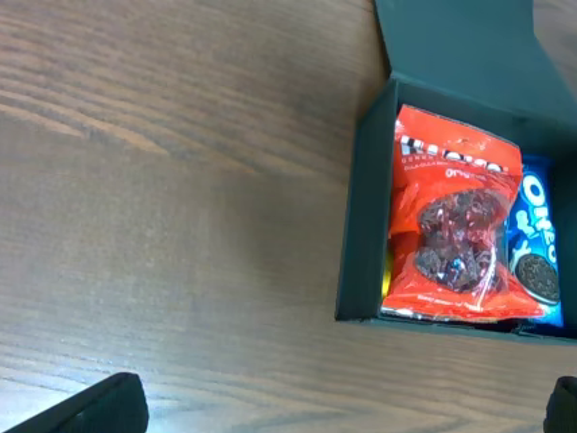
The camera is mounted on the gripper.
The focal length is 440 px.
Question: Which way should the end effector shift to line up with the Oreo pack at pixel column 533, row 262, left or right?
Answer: right

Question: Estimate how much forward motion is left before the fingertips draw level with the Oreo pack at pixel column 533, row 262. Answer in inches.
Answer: 10.2 in

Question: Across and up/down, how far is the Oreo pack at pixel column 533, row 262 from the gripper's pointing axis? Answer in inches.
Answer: 6.4 in to the right, 4.3 in down

